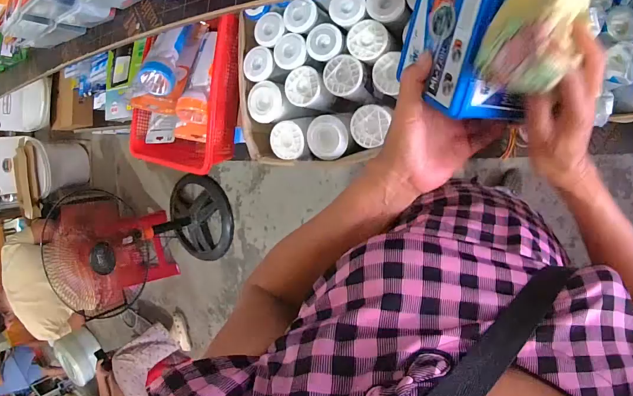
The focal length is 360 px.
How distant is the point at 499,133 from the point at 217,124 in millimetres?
530

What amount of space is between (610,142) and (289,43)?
1.18 m

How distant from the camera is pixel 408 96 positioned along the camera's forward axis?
0.29 m

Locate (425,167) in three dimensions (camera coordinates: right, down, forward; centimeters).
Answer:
(9.8, -2.7, 31.5)

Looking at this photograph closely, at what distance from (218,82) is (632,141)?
1385mm

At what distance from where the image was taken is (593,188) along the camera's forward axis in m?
0.26

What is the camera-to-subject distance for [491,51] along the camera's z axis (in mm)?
200

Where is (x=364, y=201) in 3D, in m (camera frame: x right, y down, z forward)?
(0.045, 0.003, 0.337)

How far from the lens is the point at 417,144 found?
0.30 m

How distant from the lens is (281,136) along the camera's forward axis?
662 mm

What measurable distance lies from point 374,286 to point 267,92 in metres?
0.52

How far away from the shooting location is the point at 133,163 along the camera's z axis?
2.18 meters

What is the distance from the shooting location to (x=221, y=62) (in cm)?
65.2

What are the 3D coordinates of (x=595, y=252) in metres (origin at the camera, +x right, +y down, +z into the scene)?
(0.282, 0.071, 0.295)

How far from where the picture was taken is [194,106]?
0.65 meters

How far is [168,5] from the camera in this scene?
480mm
